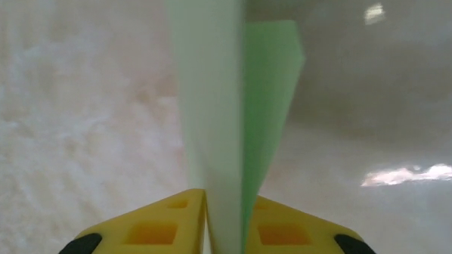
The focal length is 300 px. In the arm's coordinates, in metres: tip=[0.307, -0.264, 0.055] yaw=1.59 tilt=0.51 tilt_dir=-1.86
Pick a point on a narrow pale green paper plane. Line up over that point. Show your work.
Narrow pale green paper plane: at (213, 62)
Where the gripper would land: (264, 147)
Error right in the image ≈ -0.025 m
Error up in the image ≈ 0.035 m
Image right, in the arm's axes = (cos(yaw), sin(yaw)) = (cos(1.59), sin(1.59)) = (-0.019, 1.000)
Image up, in the arm's axes = (-sin(yaw), cos(yaw)) = (-1.000, -0.019)
Move = error right × image right + error up × image up = -0.025 × (-0.019, 1.000) + 0.035 × (-1.000, -0.019) = (-0.035, -0.026) m
Target = tip + move = (0.307, -0.264) + (-0.035, -0.026) = (0.272, -0.290) m
Length of the move = √((-0.035)² + (-0.026)²) = 0.044 m
Lined up already (within 0.02 m)? 0.044 ≥ 0.02, so no
